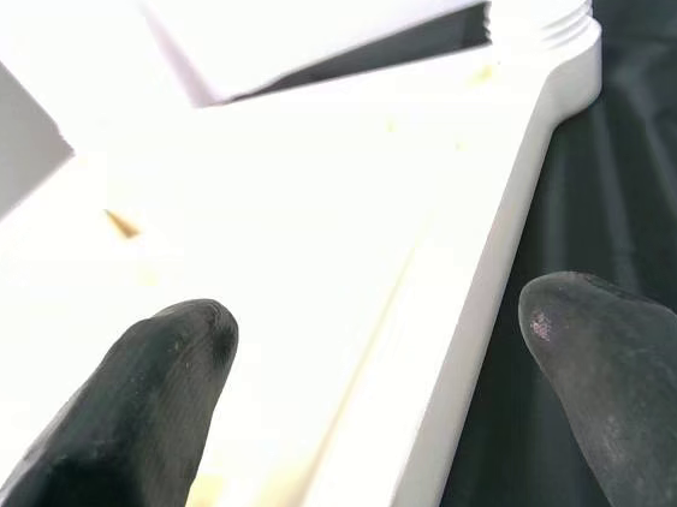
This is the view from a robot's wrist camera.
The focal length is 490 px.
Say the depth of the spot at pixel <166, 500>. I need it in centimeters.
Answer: 6.6 cm
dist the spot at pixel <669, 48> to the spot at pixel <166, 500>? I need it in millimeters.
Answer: 344 mm
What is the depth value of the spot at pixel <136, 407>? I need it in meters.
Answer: 0.061 m
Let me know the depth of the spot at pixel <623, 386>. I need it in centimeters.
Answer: 6.7 cm
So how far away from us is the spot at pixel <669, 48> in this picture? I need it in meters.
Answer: 0.283 m
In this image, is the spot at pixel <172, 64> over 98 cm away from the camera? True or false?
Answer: False
